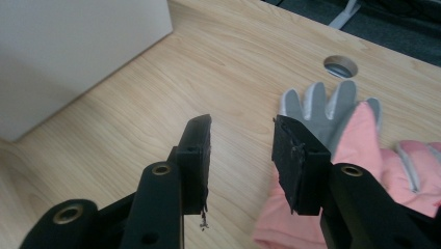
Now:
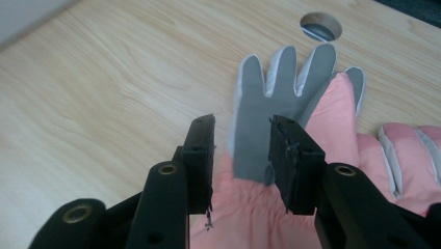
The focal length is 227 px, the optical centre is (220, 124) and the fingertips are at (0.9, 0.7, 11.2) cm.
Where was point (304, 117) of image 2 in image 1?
[337, 134]
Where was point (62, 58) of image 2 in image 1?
[142, 91]
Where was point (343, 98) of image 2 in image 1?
[366, 119]
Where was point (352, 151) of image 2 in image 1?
[377, 158]
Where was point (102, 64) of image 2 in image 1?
[172, 96]
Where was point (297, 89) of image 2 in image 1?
[329, 114]
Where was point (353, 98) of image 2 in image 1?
[374, 120]
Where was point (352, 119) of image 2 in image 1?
[374, 135]
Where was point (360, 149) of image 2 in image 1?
[383, 159]
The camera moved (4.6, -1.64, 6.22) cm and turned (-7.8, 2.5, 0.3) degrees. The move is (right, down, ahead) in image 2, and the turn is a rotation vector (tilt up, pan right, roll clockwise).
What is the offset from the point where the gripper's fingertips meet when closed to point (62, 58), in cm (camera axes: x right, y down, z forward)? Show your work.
Match in image 1: (142, 91)
Lens distortion: small
With the camera's turn undone = (142, 91) rotated by (7.8, -2.5, -0.3) degrees = (128, 58)
Shift in x = 128 - 62 = 66 px
Pixels from centre = 128 - 220 = -92 px
Depth = (focal length * move right - pixels from centre * move ahead) / shift = (227 * 4.6 - (-92) * 6.22) / 66 = (1044.2 - (-572.24)) / 66 = 1616.44 / 66 = 24.5 cm
Right of the camera ≈ -17.2 cm
Down from the camera ≈ -7.2 cm
From the fingertips = (right, down, depth) - fingertips = (-17.2, -7.2, 24.5) - (0.9, 0.7, 11.2) = (-18.1, -7.9, 13.3) cm
Is that point where the fingertips would close? no
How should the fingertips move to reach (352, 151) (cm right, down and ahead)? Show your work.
Match in image 1: (377, 158)
Lens distortion: small
With the camera's turn undone = (377, 158) rotated by (7.8, -2.5, -0.3) degrees = (361, 126)
Shift in y = 126 - 151 = -25 px
Pixels from centre = 126 - 124 = 2 px
Depth = (focal length * move down - pixels from centre * move ahead) / shift = (227 * (-1.64) - 2 * 6.22) / (-25) = (-372.28 - 12.44) / (-25) = -384.72 / (-25) = 15.4 cm
Right of the camera = (x - centre x) * depth / focal length = (352 - 220) * 15.4 / 227 = 9.0 cm
Down from the camera = (y - centre y) * depth / focal length = (151 - 124) * 15.4 / 227 = 1.8 cm
From the fingertips = (right, down, depth) - fingertips = (9.0, 1.8, 15.4) - (0.9, 0.7, 11.2) = (8.1, 1.1, 4.2) cm
Is that point where the fingertips would close? no
